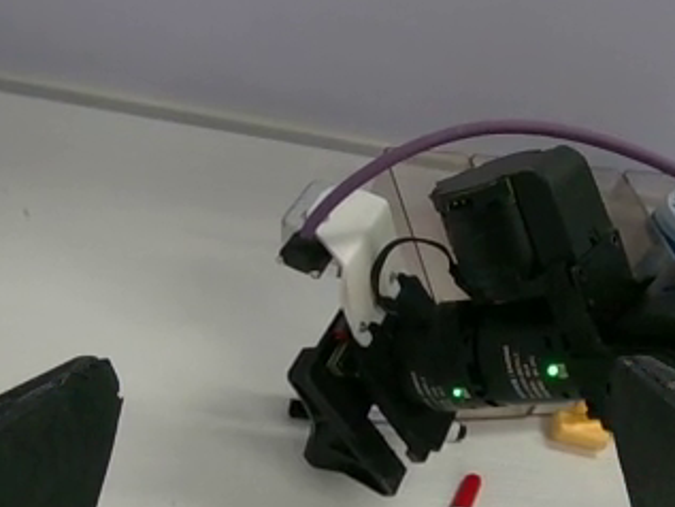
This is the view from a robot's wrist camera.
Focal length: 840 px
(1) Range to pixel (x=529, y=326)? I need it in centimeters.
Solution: 36.4
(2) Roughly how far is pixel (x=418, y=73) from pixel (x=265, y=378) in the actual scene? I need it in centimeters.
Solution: 33.9
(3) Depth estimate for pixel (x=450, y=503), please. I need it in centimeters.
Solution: 52.5
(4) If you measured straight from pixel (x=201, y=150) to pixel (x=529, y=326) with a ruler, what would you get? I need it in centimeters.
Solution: 41.6
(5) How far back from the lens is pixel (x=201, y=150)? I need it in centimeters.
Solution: 71.0
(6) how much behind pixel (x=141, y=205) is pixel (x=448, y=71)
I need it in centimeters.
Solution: 11.0
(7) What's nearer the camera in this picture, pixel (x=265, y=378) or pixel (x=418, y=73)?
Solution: pixel (x=265, y=378)
